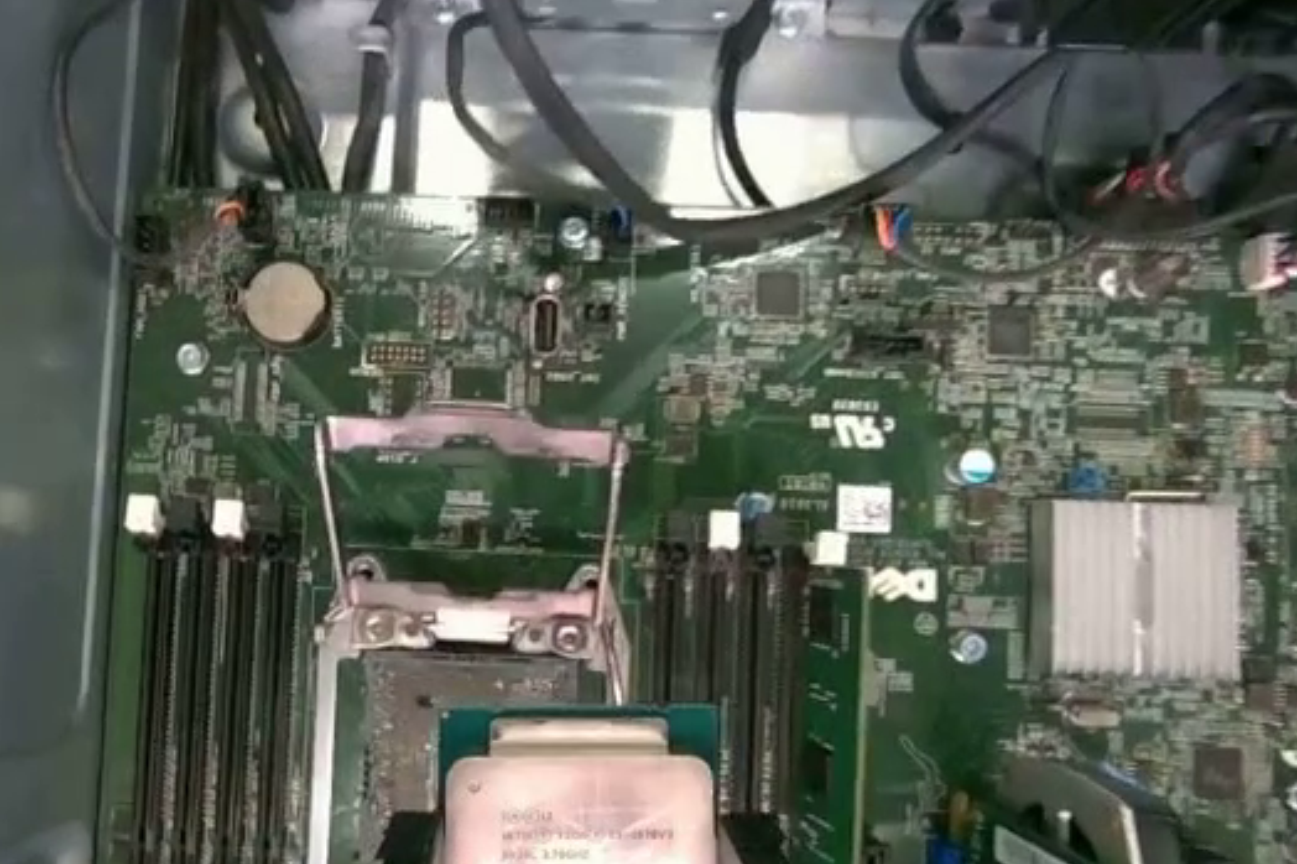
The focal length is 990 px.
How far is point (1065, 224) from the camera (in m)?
0.24
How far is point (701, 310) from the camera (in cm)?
24.5
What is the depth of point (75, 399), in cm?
22.5
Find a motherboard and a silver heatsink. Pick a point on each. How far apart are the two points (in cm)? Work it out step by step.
Motherboard: pixel (973, 555), depth ≈ 23.8 cm
Silver heatsink: pixel (1139, 575), depth ≈ 22.8 cm
Gap in the image plane ≈ 3.5 cm
Depth gap = 23.8 - 22.8 = 1.0 cm
Distance = √(gap in the image plane² + depth gap²) = √(3.5² + 1.0²) = 3.6 cm
